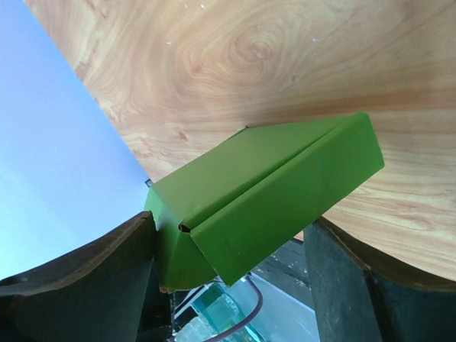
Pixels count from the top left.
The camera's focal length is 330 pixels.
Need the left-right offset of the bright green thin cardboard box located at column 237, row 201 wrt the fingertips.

right 0.9 centimetres

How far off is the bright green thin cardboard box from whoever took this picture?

about 11.4 centimetres

